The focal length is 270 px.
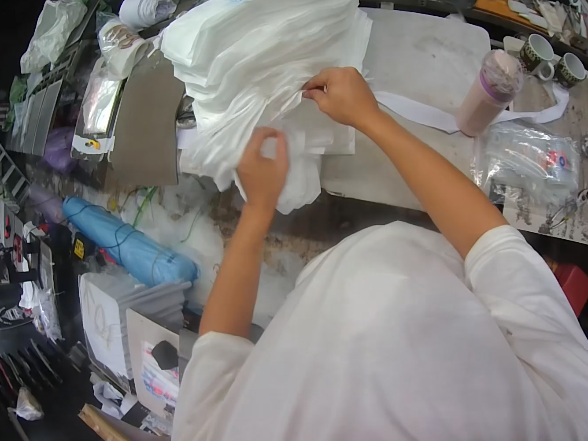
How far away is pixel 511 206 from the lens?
504mm

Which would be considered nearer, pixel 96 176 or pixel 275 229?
pixel 275 229

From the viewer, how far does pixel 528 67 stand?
429 mm

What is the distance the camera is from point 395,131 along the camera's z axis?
0.34 meters

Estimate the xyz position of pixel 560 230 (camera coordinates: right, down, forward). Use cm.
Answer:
(67.5, 3.4, 44.2)

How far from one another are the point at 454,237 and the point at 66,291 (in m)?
2.83

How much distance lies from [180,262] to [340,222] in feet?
3.40

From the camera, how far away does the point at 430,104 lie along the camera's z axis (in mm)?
551

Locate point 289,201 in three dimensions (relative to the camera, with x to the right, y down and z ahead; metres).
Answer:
(-0.009, -0.042, 0.591)

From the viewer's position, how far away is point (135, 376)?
0.97 metres

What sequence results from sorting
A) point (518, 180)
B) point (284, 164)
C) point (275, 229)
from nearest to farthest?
point (284, 164) → point (518, 180) → point (275, 229)

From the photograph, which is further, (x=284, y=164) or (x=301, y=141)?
(x=301, y=141)

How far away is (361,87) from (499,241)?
278 mm

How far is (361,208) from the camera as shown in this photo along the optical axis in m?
1.46

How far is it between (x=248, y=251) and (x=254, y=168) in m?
0.13

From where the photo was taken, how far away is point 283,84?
391 millimetres

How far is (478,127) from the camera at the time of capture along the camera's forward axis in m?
0.45

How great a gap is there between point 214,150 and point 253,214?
0.379 feet

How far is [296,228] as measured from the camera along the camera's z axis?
149.3 cm

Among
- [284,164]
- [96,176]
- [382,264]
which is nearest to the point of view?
[382,264]

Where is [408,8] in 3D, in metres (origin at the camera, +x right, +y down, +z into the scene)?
(0.327, -0.625, 0.567)

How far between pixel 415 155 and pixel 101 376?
181.7 cm
